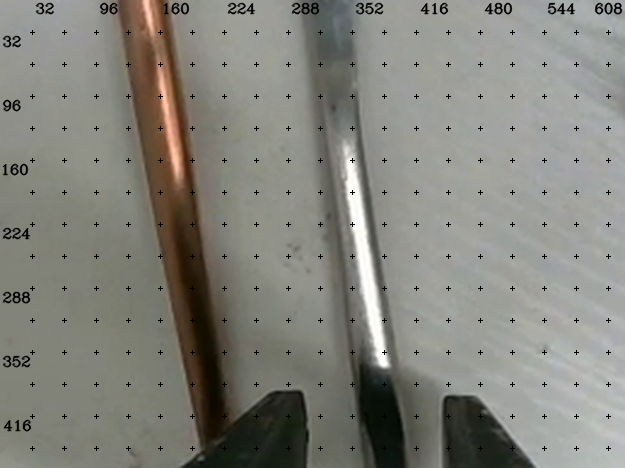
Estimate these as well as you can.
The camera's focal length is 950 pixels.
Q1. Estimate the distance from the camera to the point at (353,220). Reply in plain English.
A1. Estimated at 15 cm.

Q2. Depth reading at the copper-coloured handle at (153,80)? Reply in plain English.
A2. Approximately 15 cm.

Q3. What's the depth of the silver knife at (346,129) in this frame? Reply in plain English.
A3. I'd estimate 15 cm.

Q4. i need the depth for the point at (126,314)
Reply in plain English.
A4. 16 cm.

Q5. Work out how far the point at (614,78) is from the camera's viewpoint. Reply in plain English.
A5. Depth: 15 cm.

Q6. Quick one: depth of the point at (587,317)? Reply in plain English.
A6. The point at (587,317) sits about 15 cm away.

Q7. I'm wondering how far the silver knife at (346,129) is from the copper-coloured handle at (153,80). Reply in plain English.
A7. ~3 cm

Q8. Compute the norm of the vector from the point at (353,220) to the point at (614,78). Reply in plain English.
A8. Just about 5 cm.

